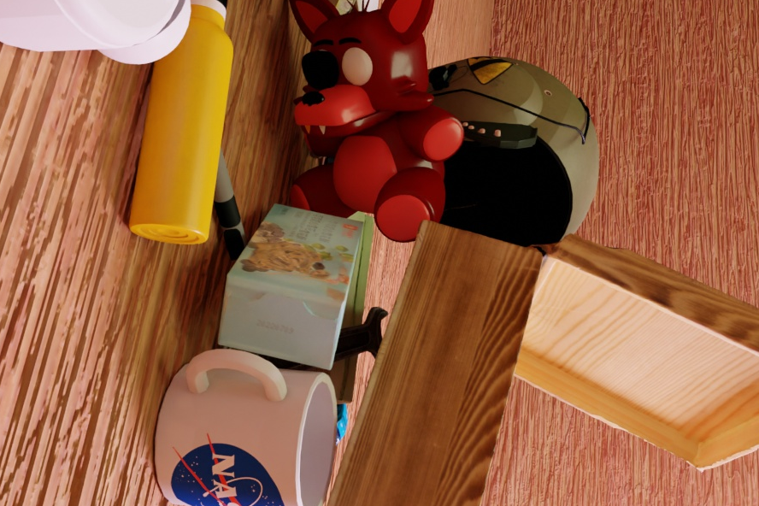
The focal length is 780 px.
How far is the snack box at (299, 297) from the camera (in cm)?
55.4
